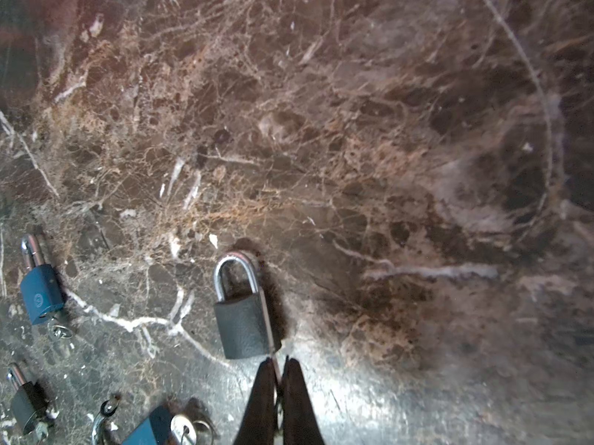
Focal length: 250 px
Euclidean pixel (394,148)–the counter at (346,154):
2 centimetres.
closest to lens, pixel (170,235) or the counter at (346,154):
The counter at (346,154).
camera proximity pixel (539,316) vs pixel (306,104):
Pixel (539,316).
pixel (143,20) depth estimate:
16 centimetres.
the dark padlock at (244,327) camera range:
12 centimetres.
